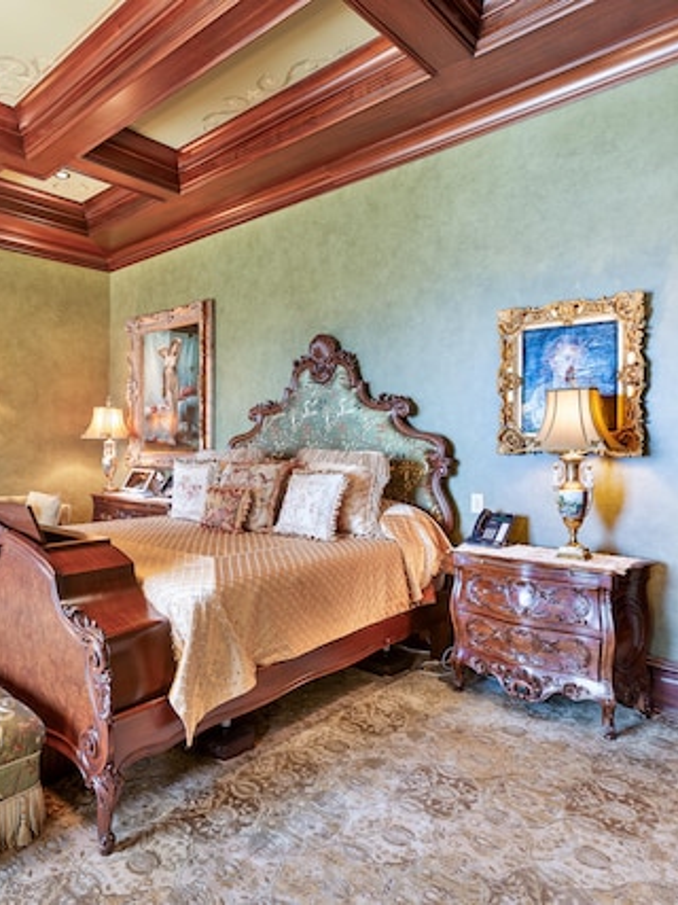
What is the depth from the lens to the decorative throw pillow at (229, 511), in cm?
375.6
